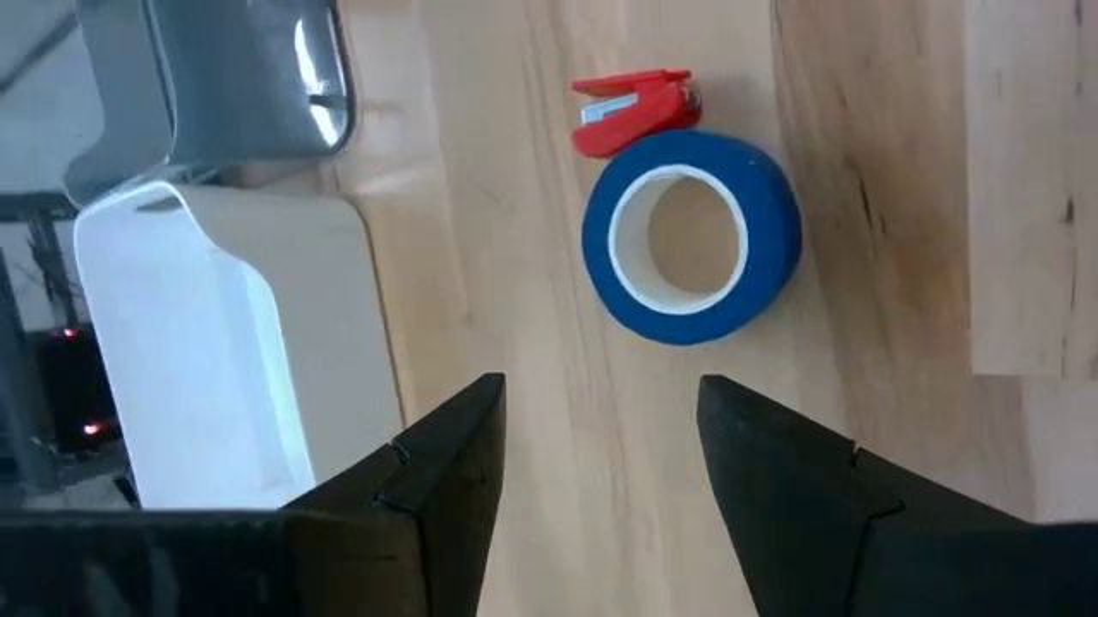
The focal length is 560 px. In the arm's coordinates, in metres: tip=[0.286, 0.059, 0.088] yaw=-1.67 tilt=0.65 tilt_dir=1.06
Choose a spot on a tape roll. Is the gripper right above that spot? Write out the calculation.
Tape roll: at (680, 317)
Going straight down, the gripper lands at: (741, 347)
Error right in the picture ~ -0.010 m
Error up in the picture ~ 0.012 m
Picture right, in the arm's axes = (cos(yaw), sin(yaw)) = (cos(-1.67), sin(-1.67)) = (-0.099, -0.995)
Picture up, in the arm's axes = (-sin(yaw), cos(yaw)) = (0.995, -0.099)
Move = error right * picture right + error up * picture up = -0.010 * (-0.099, -0.995) + 0.012 * (0.995, -0.099) = (0.013, 0.009) m
New position = tip + move = (0.286, 0.059) + (0.013, 0.009) = (0.299, 0.068) m
Length of the move = sqrt(0.013**2 + 0.009**2) = 0.016 m
Lined up (within 0.02 m)? 0.016 < 0.02, so yes
